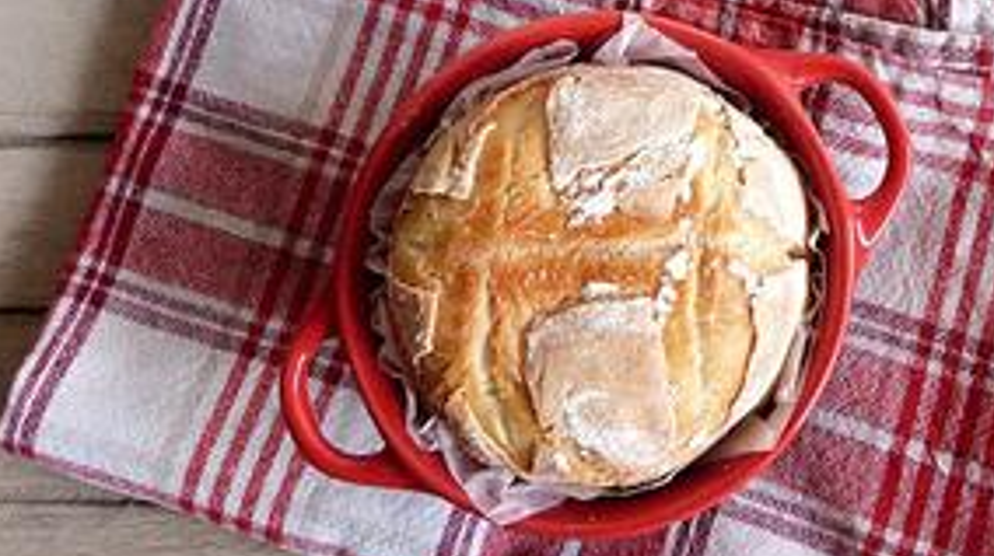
1. Is the red mini cocotte at (421, 117)'s width under 5 cm? Return JSON.
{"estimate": false}
2. Determine the distance from the red mini cocotte at (421, 117) to the crusty bread loaf at (600, 274). Give it in cm. Return JSON.
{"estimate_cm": 5.8}
3. width check, the crusty bread loaf at (600, 274) vs 20 cm: is it wider
Return JSON.
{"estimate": false}
4. please estimate depth for the red mini cocotte at (421, 117)
Give it in cm. Return JSON.
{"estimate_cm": 50.9}
5. How far into the scene is the red ceramic handle at (883, 117), counting from the camera? Give it in cm. Return JSON.
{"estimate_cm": 51.5}
